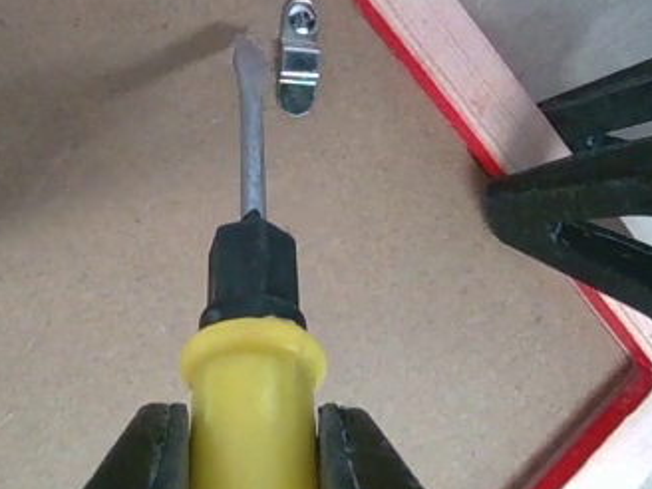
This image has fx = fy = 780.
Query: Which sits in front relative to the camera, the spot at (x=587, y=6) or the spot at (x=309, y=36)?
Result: The spot at (x=309, y=36).
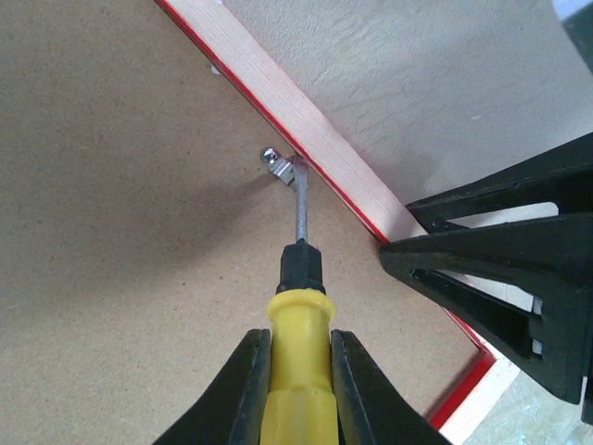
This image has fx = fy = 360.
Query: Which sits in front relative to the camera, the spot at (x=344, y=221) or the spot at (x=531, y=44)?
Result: The spot at (x=344, y=221).
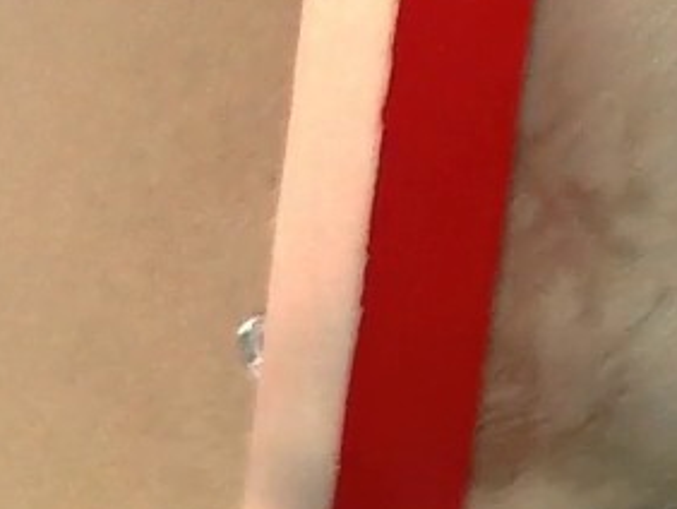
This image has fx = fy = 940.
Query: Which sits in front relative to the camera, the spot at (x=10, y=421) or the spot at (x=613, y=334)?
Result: The spot at (x=613, y=334).
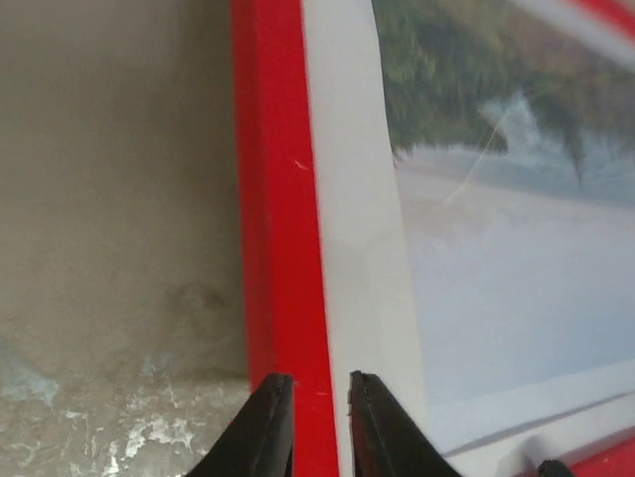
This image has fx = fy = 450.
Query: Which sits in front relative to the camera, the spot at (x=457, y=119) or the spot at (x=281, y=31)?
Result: The spot at (x=281, y=31).
